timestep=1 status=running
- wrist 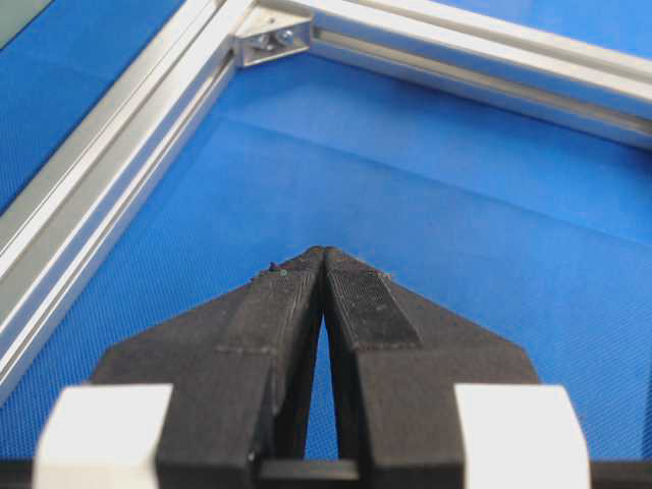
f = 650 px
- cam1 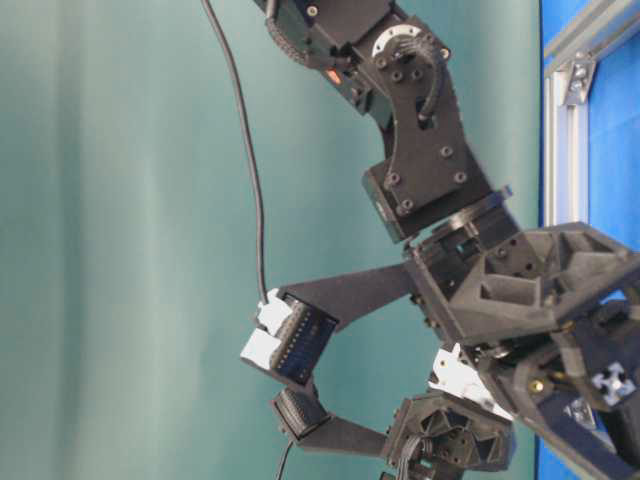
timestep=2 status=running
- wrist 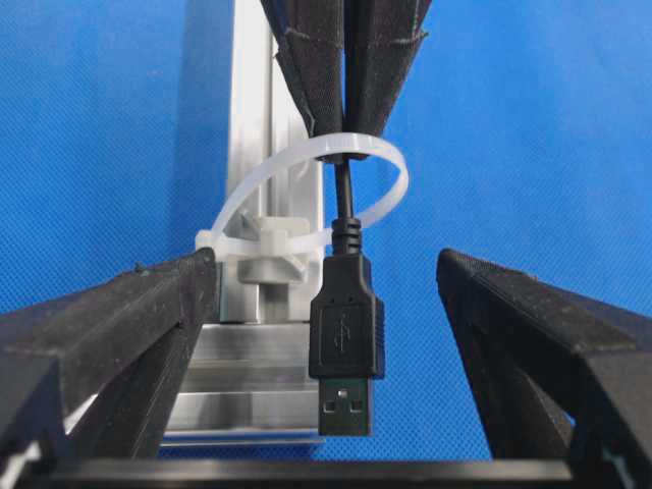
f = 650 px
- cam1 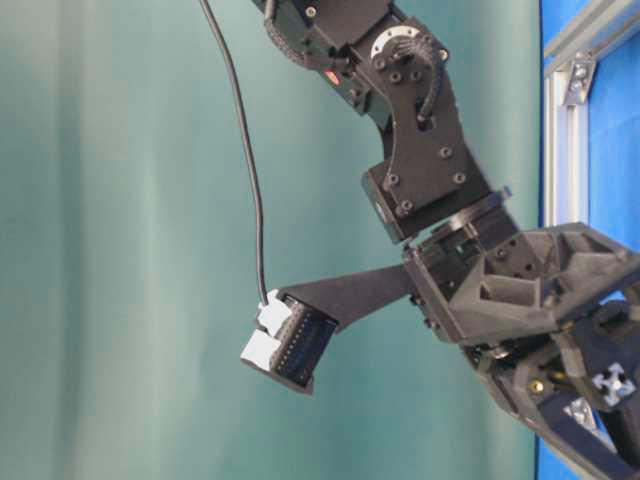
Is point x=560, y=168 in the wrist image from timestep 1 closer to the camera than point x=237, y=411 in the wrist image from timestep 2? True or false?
false
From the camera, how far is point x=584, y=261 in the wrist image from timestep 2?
0.221m
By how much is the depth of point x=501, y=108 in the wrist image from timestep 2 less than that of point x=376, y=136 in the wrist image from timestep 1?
0.053m
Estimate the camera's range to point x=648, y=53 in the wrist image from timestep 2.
0.265m
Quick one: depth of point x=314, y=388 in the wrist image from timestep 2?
0.171m
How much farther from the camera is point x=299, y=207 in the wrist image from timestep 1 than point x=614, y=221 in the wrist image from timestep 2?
0.044m
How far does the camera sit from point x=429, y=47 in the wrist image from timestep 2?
0.259m
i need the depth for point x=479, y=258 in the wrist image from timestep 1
0.263m
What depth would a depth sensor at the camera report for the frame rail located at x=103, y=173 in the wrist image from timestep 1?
0.248m
